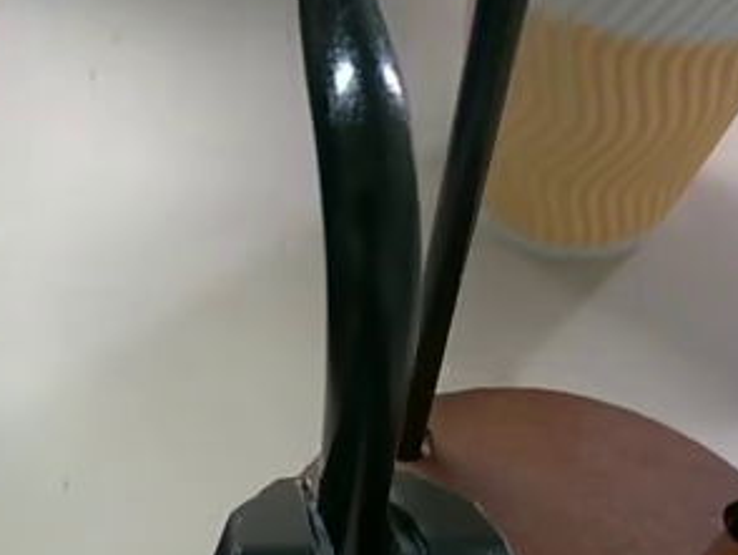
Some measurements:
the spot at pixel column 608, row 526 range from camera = 7.5 inches
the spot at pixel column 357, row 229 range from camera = 2.9 inches
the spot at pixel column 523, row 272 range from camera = 9.4 inches
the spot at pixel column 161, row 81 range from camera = 10.7 inches
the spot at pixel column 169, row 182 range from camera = 9.9 inches
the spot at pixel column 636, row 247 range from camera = 9.8 inches
